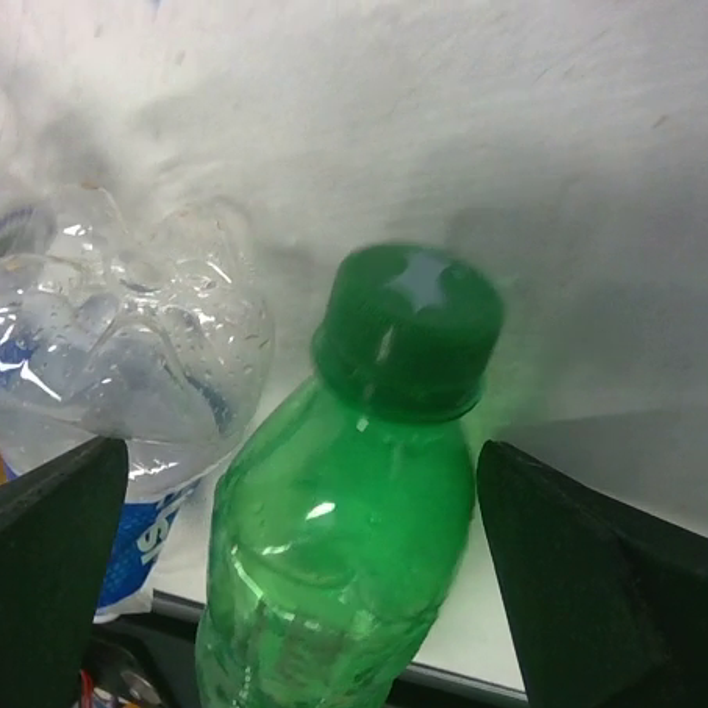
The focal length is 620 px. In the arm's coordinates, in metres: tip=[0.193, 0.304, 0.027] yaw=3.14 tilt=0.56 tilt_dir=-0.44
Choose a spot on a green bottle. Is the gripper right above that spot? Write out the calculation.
Green bottle: at (341, 516)
Going straight down, the gripper lands at: (303, 450)
Offset right in the picture ≈ 0.021 m
Offset up in the picture ≈ 0.010 m (measured in the arm's xy plane; from this camera angle, the point appears below the landing spot)
Picture right, in the arm's axes = (cos(yaw), sin(yaw)) = (cos(3.14), sin(3.14)) = (-1.000, 0.002)
Picture up, in the arm's axes = (-sin(yaw), cos(yaw)) = (-0.002, -1.000)
Move = offset right × picture right + offset up × picture up = 0.021 × (-1.000, 0.002) + 0.010 × (-0.002, -1.000) = (-0.021, -0.010) m
New position = tip + move = (0.193, 0.304) + (-0.021, -0.010) = (0.172, 0.294) m
Distance to move = √((-0.021)² + (-0.010)²) = 0.023 m
Lined up (within 0.02 m)? 0.023 ≥ 0.02, so no
